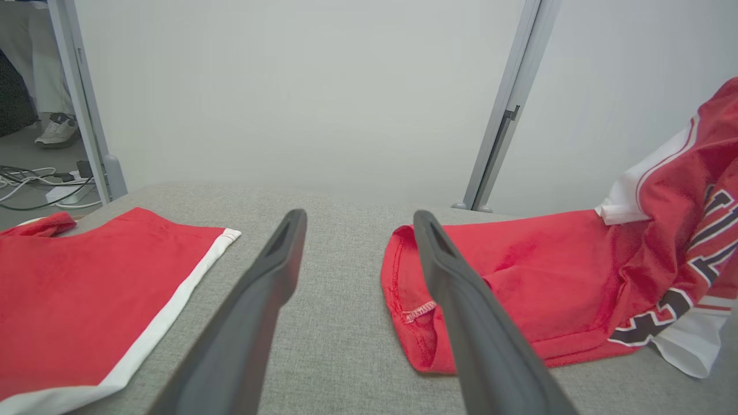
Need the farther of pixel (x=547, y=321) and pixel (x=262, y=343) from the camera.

pixel (x=547, y=321)

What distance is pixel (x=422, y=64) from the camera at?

0.601 m

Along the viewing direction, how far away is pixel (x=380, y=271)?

0.279 m

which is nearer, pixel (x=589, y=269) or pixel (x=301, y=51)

pixel (x=589, y=269)

